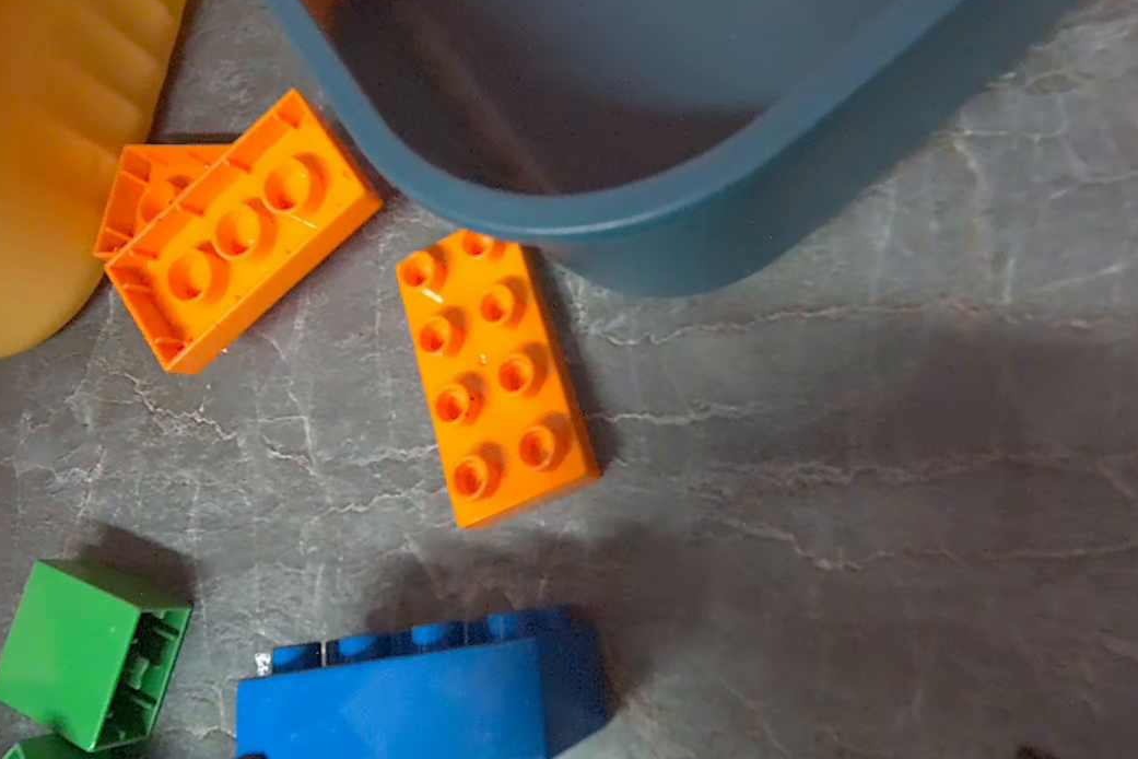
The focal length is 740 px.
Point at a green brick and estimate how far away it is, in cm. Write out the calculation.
Position in the image: (90, 653)
Endpoints: (12, 628), (166, 684)
Size in the image = √((166 − 12)² + (684 − 628)²) = 164 px
Actual size ≈ 3.9 cm
Depth = focal length × actual size ÷ size in the image = 740 × 3.9 ÷ 164 = 17.6 cm
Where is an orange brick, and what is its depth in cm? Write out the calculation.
Position in the image: (513, 439)
Endpoints: (447, 238), (530, 503)
Size in the image = √((530 − 447)² + (503 − 238)²) = 278 px
Actual size ≈ 6.3 cm
Depth = focal length × actual size ÷ size in the image = 740 × 6.3 ÷ 278 = 16.8 cm
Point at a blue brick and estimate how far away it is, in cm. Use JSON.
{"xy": [440, 698], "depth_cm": 13.0}
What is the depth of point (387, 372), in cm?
18.5
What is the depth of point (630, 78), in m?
0.178
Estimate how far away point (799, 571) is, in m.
0.147
